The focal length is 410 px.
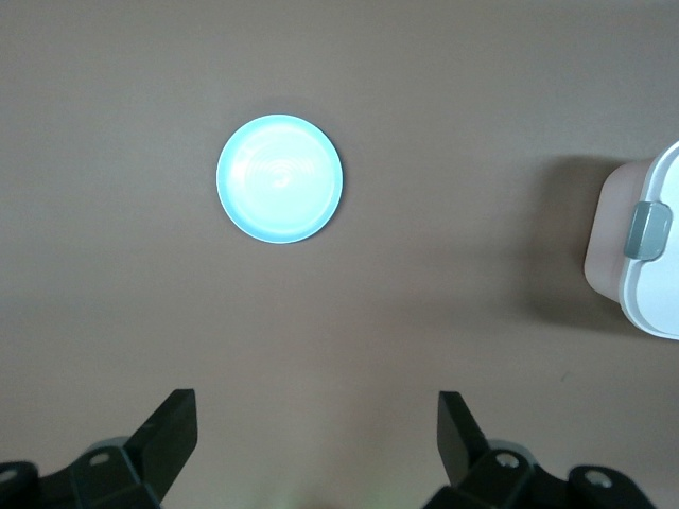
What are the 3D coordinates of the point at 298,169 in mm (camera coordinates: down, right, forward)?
(-133, -65, 608)

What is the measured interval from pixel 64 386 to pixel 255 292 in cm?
36.8

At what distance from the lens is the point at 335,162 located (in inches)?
23.51

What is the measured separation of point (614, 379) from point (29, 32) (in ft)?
3.38

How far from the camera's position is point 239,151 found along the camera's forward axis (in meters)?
0.60

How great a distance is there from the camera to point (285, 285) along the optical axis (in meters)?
0.64

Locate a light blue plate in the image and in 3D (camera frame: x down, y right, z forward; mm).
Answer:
[280, 178], at (-119, -92, 611)

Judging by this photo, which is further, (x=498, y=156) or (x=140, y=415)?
(x=140, y=415)

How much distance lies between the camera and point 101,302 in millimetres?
657

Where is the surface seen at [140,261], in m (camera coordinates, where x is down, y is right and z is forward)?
(0.004, -0.318, 0.644)

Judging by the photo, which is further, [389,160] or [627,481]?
[389,160]

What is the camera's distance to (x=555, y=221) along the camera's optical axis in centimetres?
61.0

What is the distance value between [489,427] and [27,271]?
0.79 metres

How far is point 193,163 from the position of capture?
61.8 cm

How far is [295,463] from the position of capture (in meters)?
0.69

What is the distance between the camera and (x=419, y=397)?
661 millimetres

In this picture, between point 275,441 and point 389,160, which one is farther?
point 275,441

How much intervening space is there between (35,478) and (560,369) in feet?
2.29
